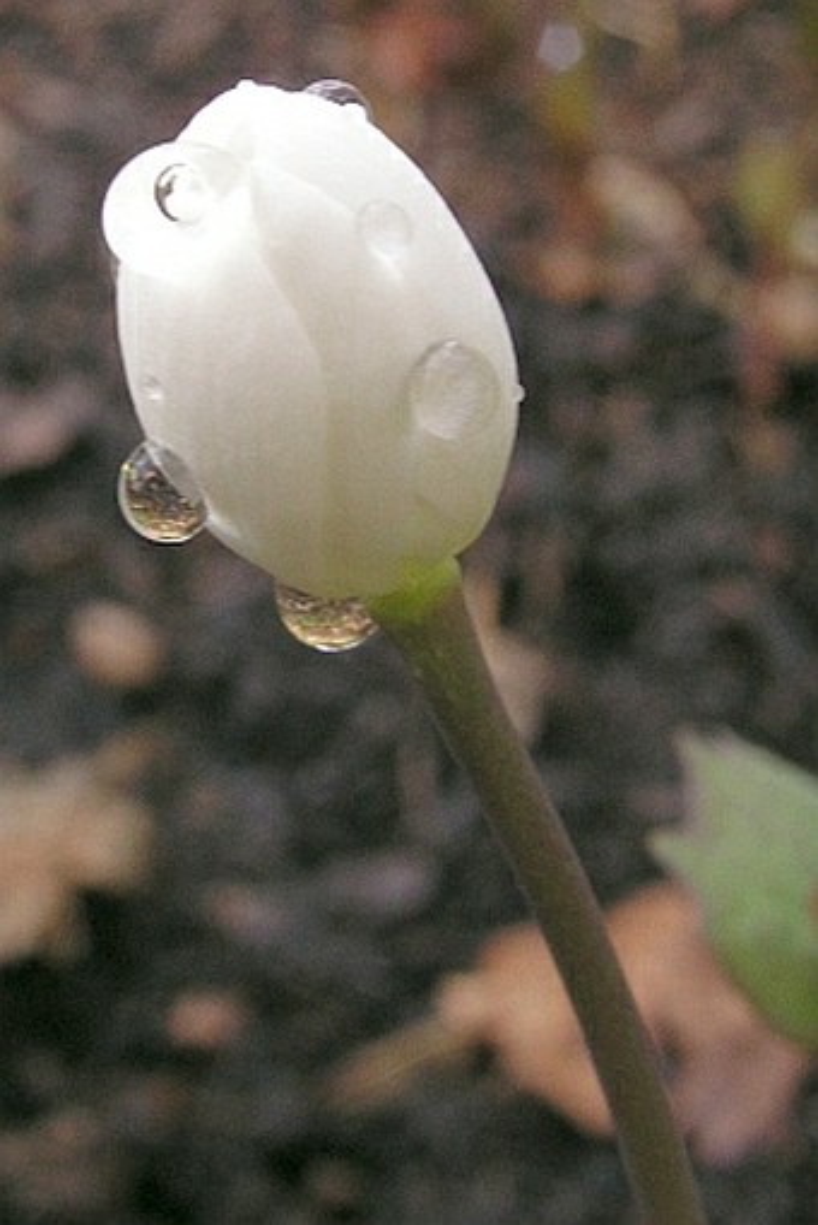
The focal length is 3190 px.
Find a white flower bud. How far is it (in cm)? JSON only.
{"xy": [311, 342], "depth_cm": 11.3}
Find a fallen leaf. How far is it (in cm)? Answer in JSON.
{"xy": [674, 1009], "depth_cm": 23.7}
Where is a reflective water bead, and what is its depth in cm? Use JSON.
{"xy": [453, 391], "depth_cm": 11.6}
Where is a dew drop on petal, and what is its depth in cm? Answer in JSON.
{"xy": [159, 494], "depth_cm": 12.5}
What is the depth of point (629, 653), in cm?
26.2
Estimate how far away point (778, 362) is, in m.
0.292
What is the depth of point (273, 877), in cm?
24.6
